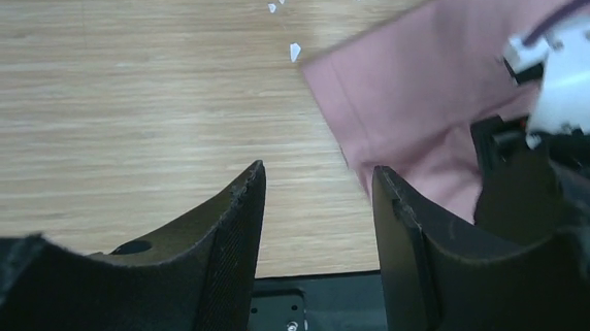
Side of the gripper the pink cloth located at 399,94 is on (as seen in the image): right
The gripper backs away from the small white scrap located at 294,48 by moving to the right.
